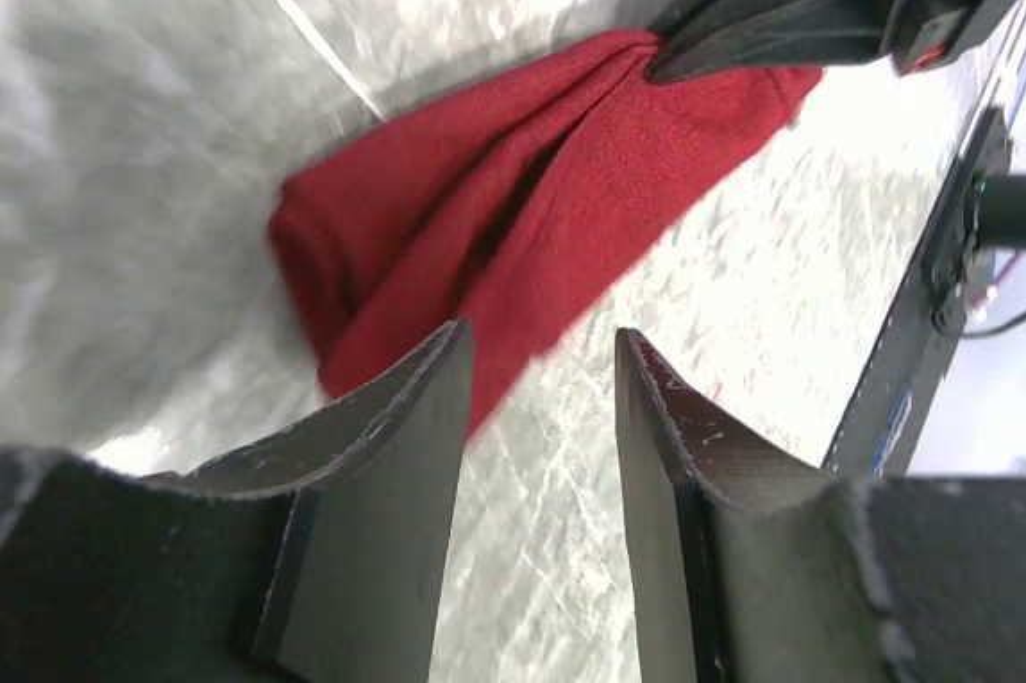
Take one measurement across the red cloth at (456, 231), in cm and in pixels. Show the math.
True size ≈ 15.6 cm
Edge pixels: (321, 365), (655, 36)
Apparent size = √((655 - 321)² + (365 - 36)²) = 469 px
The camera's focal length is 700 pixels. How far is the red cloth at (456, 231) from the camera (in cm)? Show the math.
Distance = focal length × true size / apparent size = 700 × 15.6 / 469 = 23.3 cm
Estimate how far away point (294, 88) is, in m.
0.188
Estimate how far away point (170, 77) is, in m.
0.167
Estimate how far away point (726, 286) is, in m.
0.340
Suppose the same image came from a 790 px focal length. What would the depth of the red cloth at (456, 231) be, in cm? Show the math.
Distance = focal length × true size / apparent size = 790 × 15.6 / 469 = 26.3 cm
